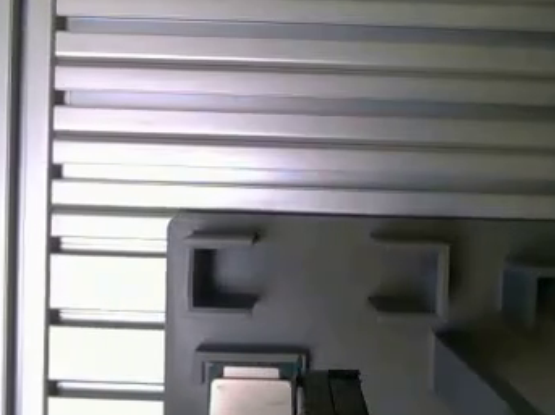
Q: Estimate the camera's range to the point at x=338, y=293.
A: 343mm.
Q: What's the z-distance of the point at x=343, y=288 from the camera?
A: 343mm.
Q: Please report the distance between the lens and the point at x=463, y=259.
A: 343mm.
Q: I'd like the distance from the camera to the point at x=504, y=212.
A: 346mm.
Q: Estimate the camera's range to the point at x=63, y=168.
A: 347mm.
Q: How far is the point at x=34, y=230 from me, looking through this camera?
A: 347mm.
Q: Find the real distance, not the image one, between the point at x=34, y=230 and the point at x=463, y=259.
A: 232mm.
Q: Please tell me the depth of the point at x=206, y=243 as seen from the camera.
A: 304mm.
